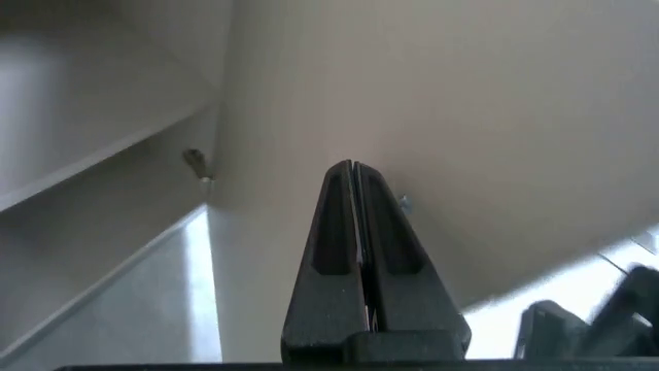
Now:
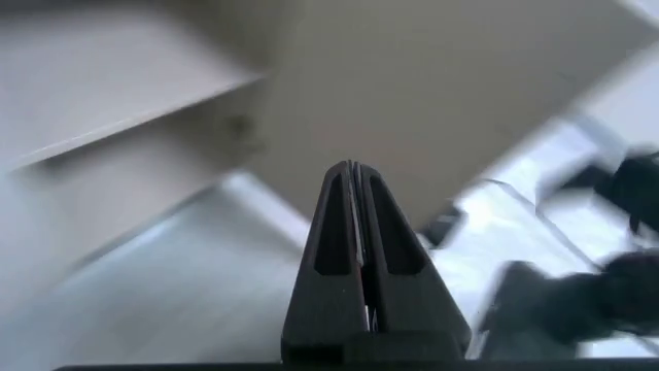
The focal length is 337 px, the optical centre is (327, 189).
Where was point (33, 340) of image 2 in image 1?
out of view
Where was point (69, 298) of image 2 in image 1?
out of view
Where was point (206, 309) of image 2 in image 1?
out of view
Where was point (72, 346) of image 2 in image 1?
out of view
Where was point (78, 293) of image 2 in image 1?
out of view
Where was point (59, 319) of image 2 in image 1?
out of view
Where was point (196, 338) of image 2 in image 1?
out of view
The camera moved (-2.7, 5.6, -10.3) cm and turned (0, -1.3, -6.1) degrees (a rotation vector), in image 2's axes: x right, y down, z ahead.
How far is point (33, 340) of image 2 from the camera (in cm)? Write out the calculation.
In image 1: out of view, so can't triangulate
Depth: about 54.8 cm
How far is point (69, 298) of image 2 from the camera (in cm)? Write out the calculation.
In image 1: out of view, so can't triangulate
Depth: about 59.4 cm
